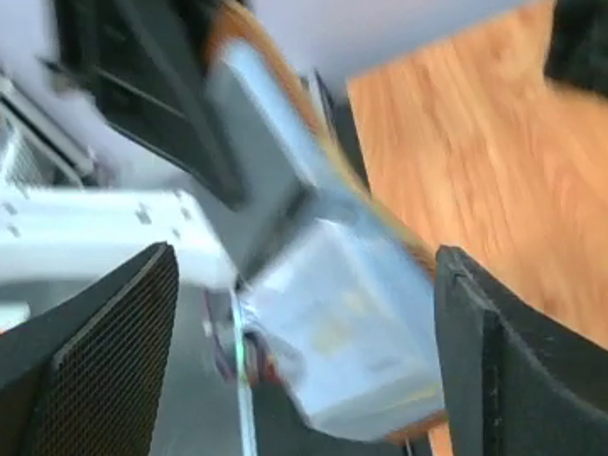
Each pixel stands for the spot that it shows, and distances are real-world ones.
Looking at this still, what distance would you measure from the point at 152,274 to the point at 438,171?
56.9cm

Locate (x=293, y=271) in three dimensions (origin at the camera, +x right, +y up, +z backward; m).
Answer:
(-0.003, -0.014, -0.251)

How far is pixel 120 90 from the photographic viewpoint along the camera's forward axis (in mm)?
290

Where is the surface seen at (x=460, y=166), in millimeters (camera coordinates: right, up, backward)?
(145, 57, -664)

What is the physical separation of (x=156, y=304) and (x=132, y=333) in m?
0.01

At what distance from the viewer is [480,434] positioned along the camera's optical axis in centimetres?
9.8

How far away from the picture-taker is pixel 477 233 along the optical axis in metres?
0.62

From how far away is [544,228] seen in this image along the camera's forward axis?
591 millimetres

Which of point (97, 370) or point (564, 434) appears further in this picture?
point (97, 370)

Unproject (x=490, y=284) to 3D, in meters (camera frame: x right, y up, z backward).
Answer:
(0.031, -0.009, -0.120)

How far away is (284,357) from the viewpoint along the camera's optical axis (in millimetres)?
275

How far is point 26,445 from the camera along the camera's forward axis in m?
0.08

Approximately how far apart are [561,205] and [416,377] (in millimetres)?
412

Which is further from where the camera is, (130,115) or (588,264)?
(588,264)

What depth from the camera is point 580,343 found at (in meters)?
0.10

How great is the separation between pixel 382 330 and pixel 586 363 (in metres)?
0.14

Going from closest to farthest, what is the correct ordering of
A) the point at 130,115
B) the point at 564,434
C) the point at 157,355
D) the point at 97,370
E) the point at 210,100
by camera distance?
the point at 564,434
the point at 97,370
the point at 157,355
the point at 210,100
the point at 130,115

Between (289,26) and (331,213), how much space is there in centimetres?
58.8

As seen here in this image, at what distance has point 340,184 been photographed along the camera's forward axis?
227mm

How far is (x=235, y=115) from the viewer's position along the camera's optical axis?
0.25 m

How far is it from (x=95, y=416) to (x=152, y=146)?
200mm

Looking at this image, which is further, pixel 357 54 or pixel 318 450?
pixel 357 54

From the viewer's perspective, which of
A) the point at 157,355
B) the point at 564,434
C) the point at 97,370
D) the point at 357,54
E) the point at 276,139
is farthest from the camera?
the point at 357,54
